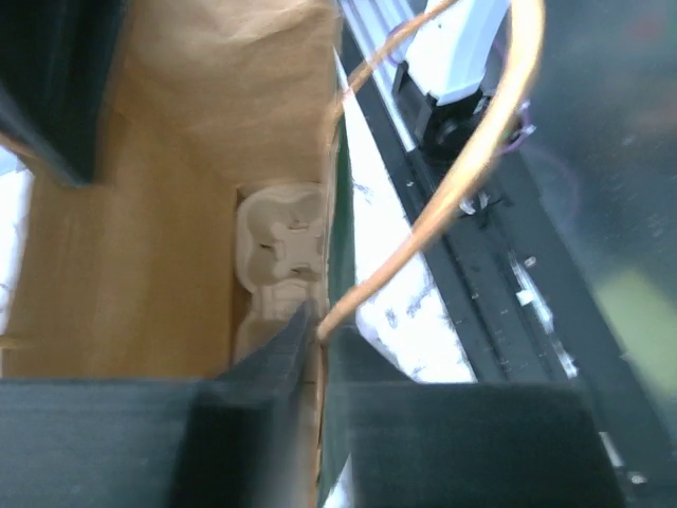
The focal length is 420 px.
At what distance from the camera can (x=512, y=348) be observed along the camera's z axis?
0.466 metres

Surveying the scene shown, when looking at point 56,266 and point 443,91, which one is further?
point 443,91

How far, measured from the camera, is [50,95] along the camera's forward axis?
5.75 inches

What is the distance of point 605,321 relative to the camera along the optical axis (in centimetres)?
45.3

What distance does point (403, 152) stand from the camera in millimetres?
550

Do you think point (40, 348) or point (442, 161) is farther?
point (442, 161)

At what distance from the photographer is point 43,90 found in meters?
0.143

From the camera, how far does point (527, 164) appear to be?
511 mm

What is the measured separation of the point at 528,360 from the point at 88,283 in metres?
0.438

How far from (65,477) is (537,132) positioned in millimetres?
583

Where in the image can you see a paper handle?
[443, 202]

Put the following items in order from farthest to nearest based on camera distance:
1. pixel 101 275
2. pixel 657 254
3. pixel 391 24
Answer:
1. pixel 391 24
2. pixel 657 254
3. pixel 101 275

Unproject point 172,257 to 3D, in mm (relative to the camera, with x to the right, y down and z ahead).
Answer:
(-98, -1, 239)

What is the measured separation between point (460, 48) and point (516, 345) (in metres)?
0.316

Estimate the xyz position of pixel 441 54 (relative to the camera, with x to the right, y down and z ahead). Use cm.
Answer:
(8.5, -17.4, 35.0)

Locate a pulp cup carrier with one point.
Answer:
(281, 238)

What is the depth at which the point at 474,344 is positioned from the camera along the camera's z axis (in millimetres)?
479

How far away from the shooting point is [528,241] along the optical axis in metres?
0.489
